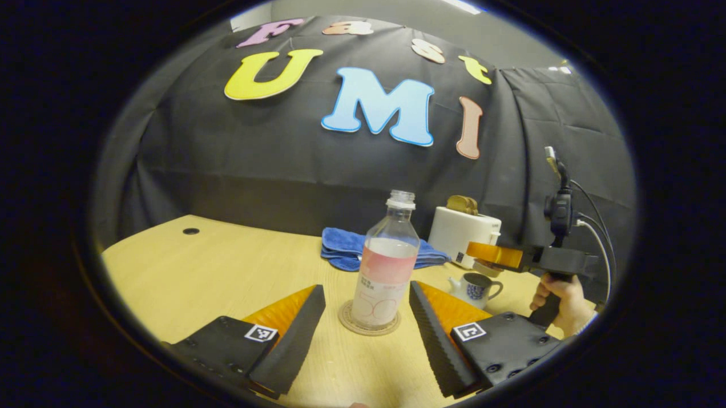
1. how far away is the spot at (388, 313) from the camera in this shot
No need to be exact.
about 7 inches
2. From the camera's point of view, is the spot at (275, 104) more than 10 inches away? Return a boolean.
true
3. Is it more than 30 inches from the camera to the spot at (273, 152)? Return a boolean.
false
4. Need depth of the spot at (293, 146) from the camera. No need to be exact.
about 20 inches
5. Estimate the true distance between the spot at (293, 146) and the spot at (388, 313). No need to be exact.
about 21 inches
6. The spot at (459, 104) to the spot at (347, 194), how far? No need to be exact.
about 24 inches
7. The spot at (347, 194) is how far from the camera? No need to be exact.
about 21 inches
